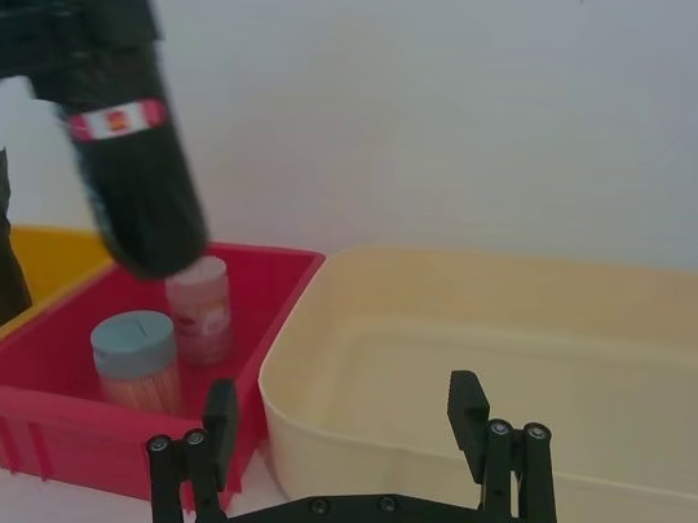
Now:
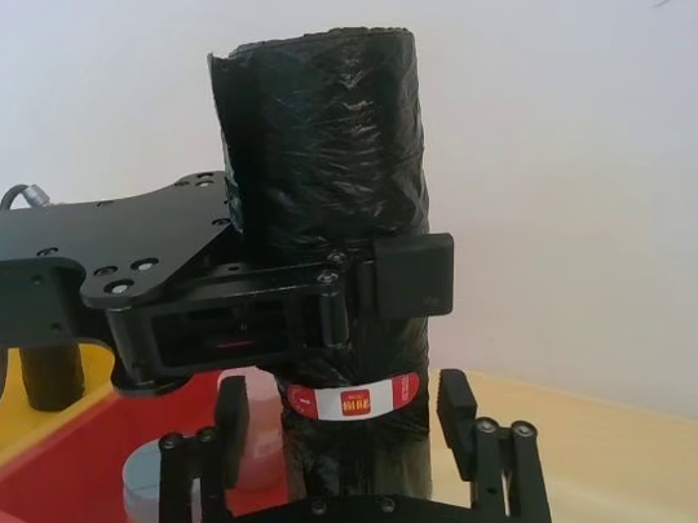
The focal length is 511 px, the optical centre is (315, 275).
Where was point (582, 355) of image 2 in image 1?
[477, 222]
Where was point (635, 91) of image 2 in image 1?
out of view
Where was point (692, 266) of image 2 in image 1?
[553, 132]
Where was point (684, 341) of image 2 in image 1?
[553, 198]
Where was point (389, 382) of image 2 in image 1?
moved
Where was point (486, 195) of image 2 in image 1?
[386, 87]
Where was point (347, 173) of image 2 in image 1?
moved
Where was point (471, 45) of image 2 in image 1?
out of view
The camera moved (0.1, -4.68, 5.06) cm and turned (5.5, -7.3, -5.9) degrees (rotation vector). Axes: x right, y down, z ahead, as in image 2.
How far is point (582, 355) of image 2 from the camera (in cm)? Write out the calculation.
In image 1: (477, 222)
Lens distortion: small
Without the rotation = (477, 222) rotated by (-5.5, 7.3, 5.9) degrees = (554, 291)
Shift in y = 291 - 355 = -64 px
Pixels from centre = 291 - 275 = 16 px
Depth = (focal length * move down - pixels from centre * move ahead) / shift = (511 * (-4.68) - 16 * 5.06) / (-64) = (-2391.48 - 80.96) / (-64) = -2472.44 / (-64) = 38.6 cm
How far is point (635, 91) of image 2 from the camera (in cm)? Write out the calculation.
In image 1: out of view, so can't triangulate
Depth: about 30.2 cm
